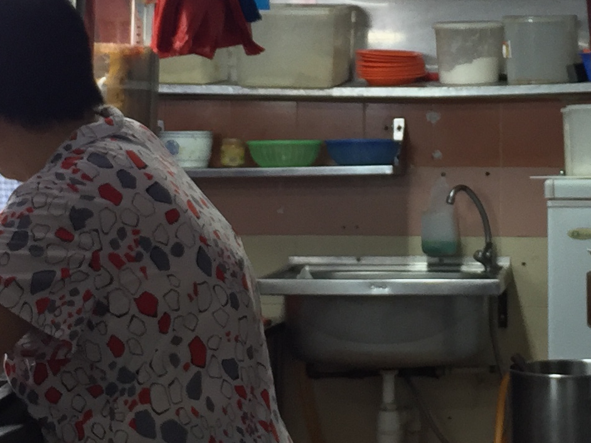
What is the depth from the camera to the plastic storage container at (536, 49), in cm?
580.9
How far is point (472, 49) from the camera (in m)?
5.88
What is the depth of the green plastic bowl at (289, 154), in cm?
588.3
